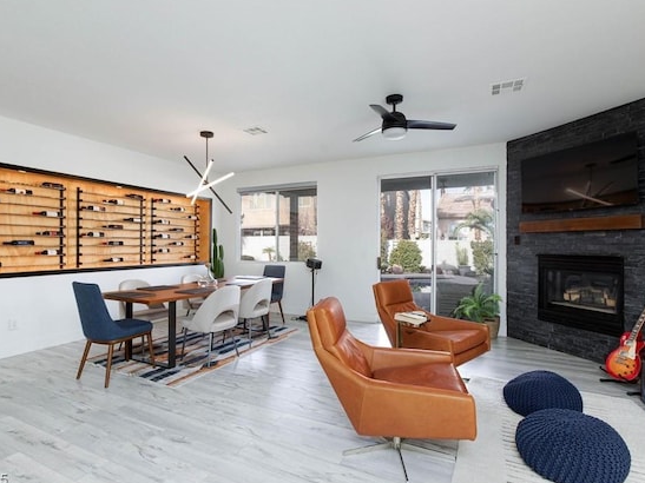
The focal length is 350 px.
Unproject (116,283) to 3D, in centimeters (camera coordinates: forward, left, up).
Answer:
(527, 316, -64)

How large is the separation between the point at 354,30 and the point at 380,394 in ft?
7.66

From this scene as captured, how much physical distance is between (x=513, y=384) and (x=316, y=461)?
1.75 m

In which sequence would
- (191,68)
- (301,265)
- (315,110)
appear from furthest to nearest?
(301,265), (315,110), (191,68)

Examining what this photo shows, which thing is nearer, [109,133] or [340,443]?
[340,443]

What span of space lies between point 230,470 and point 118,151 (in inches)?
197

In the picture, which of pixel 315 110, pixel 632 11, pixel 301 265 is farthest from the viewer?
pixel 301 265

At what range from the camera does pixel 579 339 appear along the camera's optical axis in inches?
163

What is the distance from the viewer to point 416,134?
472 cm

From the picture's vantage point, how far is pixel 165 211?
6.18 metres

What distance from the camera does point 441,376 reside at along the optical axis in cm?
231

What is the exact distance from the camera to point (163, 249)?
20.0 feet

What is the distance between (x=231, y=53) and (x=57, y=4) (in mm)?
1082

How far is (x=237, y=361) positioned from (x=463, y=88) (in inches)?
144

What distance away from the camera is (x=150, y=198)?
232 inches

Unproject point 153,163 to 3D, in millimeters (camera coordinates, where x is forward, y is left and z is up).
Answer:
(5902, 2883, 1336)

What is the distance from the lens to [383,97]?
11.4ft

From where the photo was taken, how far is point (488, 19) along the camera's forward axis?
2283mm

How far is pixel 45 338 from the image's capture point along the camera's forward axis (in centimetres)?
434

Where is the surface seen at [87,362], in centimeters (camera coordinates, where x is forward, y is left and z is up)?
(381, 260, -134)

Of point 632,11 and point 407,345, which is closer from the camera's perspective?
point 632,11

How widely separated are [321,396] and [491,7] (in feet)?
10.2

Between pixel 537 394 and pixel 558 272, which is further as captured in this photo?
pixel 558 272
